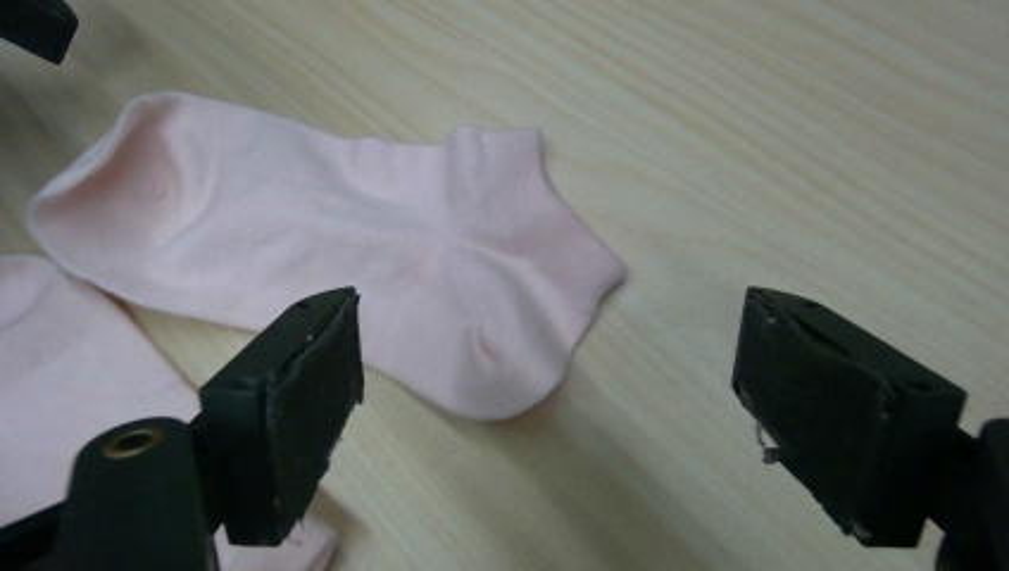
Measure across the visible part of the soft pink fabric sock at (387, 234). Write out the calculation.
Real span ~ 16.7 cm
Opposite edges: (106, 137), (597, 307)
Apparent span = sqrt((597 - 106)**2 + (307 - 137)**2) = 520 px
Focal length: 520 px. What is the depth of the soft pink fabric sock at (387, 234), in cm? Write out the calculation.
Depth = focal length * real span / apparent span = 520 * 16.7 / 520 = 16.7 cm
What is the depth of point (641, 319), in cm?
15.3
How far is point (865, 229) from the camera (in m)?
0.156
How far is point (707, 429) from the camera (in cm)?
14.1
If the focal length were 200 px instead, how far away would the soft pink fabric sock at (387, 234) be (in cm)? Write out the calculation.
Depth = focal length * real span / apparent span = 200 * 16.7 / 520 = 6.4 cm
